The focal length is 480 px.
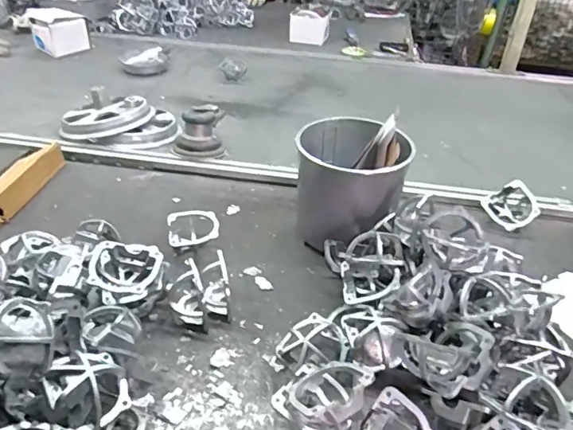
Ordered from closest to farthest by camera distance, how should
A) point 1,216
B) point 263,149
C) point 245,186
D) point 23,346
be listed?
point 23,346 < point 1,216 < point 245,186 < point 263,149

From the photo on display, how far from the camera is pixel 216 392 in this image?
0.57 m

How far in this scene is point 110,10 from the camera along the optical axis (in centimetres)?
187.2

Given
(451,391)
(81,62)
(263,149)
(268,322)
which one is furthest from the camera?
(81,62)

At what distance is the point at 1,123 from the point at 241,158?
59.7cm

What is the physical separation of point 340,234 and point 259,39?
132.6cm

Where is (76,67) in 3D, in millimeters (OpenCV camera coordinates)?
(-652, -458, 1483)

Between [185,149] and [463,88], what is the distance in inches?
38.94

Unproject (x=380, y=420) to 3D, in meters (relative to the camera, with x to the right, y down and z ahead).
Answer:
(0.098, 0.215, 0.502)

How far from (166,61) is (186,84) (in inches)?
6.16

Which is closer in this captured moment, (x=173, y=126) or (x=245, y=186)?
(x=245, y=186)

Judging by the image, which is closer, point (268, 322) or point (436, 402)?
point (436, 402)

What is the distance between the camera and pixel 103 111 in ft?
3.54

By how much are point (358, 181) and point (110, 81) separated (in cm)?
98.5

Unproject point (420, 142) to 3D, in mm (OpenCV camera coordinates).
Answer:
(320, -172, 1143)

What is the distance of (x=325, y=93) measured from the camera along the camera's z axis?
4.660 ft

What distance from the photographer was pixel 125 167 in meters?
1.00

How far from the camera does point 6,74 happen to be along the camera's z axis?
4.536ft

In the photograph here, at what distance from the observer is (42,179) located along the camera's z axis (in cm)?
91.3

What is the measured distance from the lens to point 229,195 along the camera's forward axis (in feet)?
3.08

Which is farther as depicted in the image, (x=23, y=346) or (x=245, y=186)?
(x=245, y=186)

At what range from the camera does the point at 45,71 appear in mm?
1434

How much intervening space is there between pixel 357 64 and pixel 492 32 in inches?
35.56
